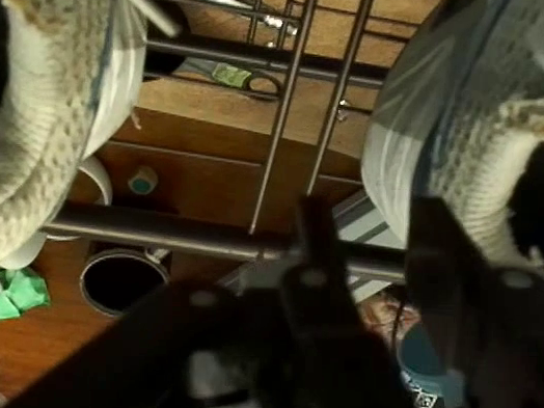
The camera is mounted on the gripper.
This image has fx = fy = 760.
What depth would a depth sensor at the camera report for the rack seen at (181,233)?
roughly 304 mm
If I'm looking through this camera, how far away is point (380,349)?
roughly 103 mm
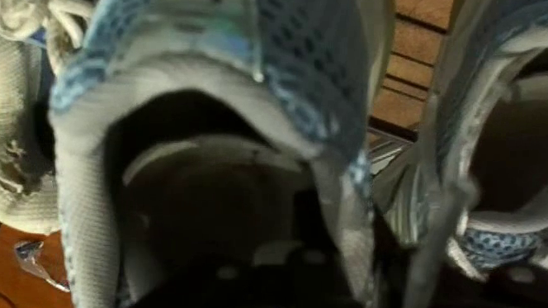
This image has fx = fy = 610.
What depth would a depth sensor at the camera report for point (541,178)?
roughly 245 mm
If I'm looking through this camera, how far away is point (478,111)?
roughly 215 mm
